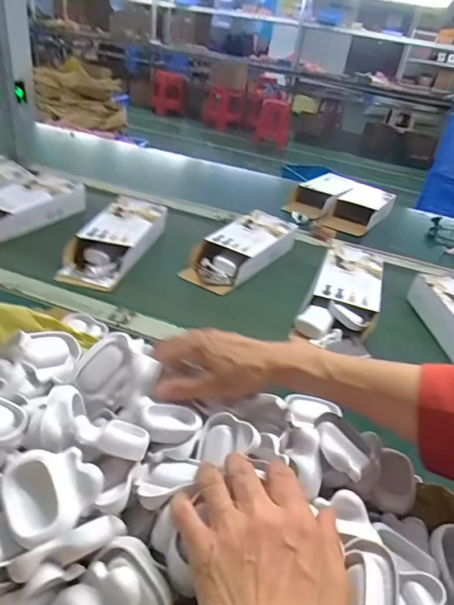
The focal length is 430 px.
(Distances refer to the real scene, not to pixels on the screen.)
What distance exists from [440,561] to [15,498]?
33.0cm

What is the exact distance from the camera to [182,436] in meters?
0.395

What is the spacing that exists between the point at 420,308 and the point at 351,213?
0.372 m

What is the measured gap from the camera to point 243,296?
0.812 meters

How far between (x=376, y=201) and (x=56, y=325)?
0.924 meters

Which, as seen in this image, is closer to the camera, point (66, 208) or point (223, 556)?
point (223, 556)

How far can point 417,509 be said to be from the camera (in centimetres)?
39.2

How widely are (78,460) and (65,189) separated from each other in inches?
25.86

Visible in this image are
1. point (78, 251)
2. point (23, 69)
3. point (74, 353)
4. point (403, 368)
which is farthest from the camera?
point (23, 69)

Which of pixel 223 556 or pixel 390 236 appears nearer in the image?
pixel 223 556

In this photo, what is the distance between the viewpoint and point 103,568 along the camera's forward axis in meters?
0.284

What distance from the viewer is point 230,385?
0.405m

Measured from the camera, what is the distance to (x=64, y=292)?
0.652m

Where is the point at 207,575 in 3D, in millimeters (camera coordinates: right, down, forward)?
(-12, 159, 253)

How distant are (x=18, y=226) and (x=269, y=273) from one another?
0.466 metres

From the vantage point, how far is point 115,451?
1.058 feet

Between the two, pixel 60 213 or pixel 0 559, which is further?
pixel 60 213

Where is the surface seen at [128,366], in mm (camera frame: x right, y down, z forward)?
(-97, 62, 426)

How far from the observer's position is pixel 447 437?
0.355m

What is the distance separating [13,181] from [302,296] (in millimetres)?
608

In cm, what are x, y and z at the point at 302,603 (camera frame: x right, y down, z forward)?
(4.1, 16.3, 23.5)

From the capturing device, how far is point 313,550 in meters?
0.253

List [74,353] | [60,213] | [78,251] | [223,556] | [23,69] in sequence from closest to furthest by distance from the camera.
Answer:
[223,556] → [74,353] → [78,251] → [60,213] → [23,69]
